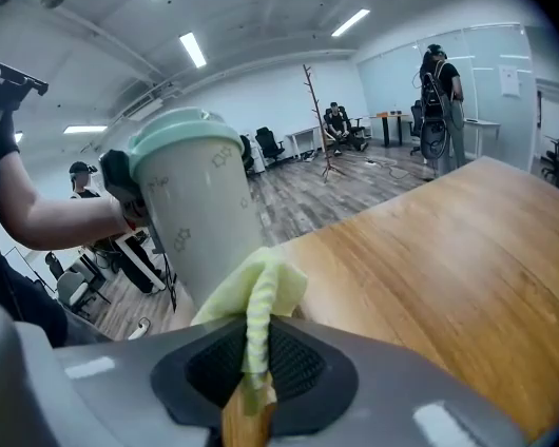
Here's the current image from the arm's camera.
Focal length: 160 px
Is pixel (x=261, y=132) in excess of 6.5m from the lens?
Nope.
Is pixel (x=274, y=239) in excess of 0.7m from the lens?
Yep.
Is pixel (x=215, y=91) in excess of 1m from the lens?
Yep.
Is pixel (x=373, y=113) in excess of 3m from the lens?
Yep.
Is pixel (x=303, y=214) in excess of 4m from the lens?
Nope.
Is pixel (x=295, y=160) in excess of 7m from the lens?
Nope.
